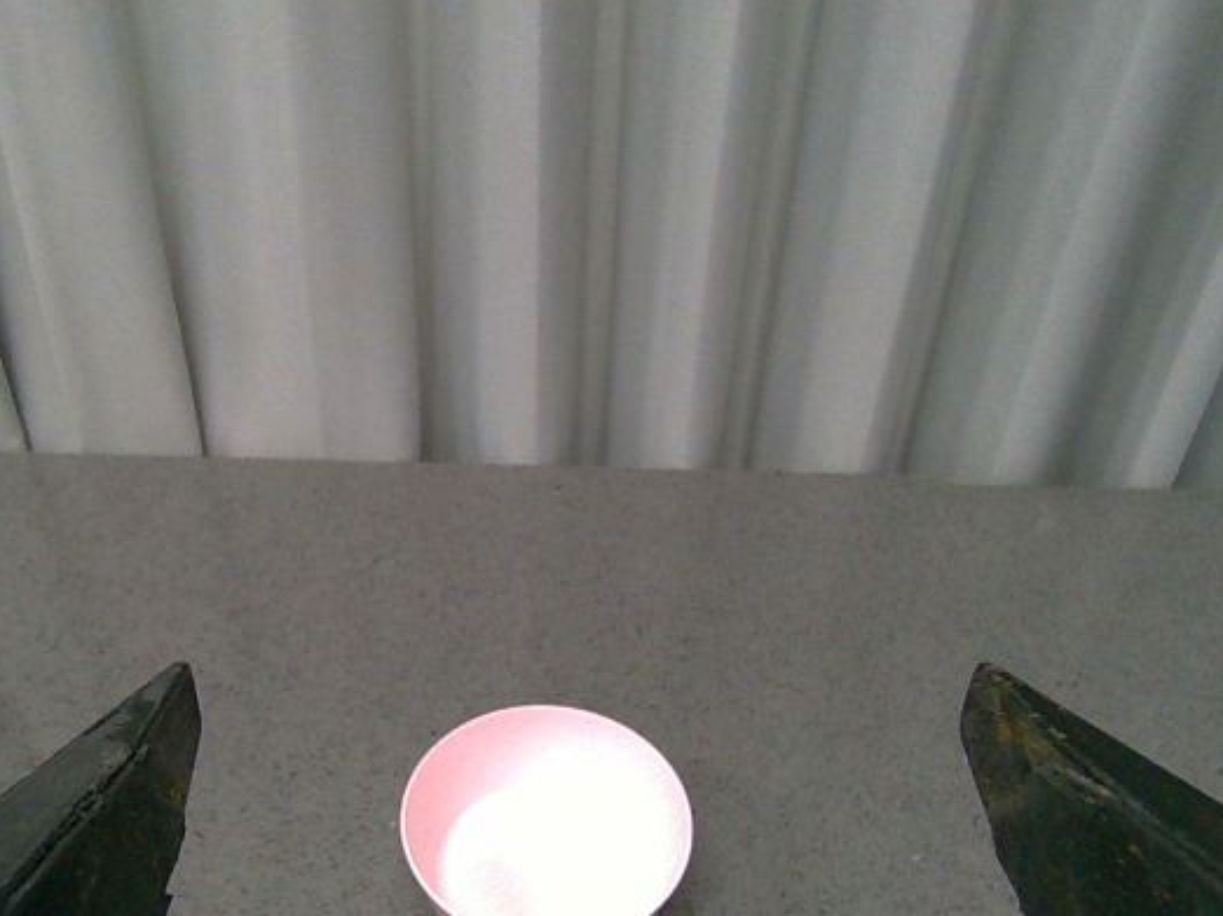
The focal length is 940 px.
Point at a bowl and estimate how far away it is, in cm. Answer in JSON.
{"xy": [544, 816], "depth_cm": 43.7}
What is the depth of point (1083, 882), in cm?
8.1
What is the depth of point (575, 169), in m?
0.643
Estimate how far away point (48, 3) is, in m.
0.552
